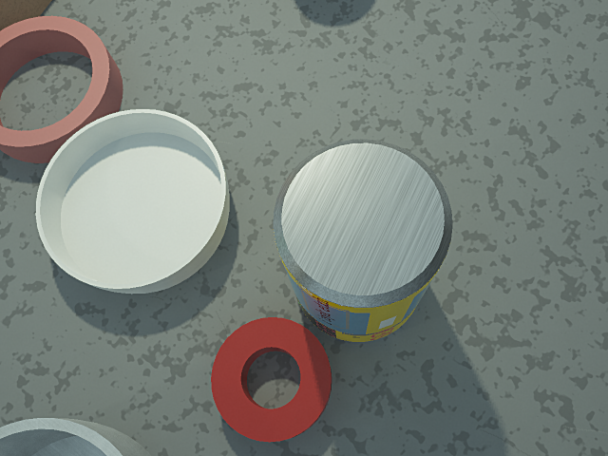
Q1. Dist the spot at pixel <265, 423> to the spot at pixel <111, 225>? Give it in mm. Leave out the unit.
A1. 152

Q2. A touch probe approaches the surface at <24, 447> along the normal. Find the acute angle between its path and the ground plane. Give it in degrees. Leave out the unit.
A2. 6

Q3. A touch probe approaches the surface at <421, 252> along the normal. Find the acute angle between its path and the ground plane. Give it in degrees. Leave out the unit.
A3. 90

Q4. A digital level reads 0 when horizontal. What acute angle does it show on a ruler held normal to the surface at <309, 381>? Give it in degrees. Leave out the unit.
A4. 90

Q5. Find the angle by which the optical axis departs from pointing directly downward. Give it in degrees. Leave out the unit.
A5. 19

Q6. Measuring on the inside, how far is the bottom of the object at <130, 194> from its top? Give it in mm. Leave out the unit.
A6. 22

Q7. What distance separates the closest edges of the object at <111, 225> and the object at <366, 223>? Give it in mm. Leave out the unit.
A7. 46

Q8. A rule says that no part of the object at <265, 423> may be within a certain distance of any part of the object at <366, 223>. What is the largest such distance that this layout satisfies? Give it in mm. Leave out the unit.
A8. 5

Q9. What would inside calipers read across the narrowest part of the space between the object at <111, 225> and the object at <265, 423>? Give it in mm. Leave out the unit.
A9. 45

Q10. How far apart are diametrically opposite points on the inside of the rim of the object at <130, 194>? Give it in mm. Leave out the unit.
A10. 108

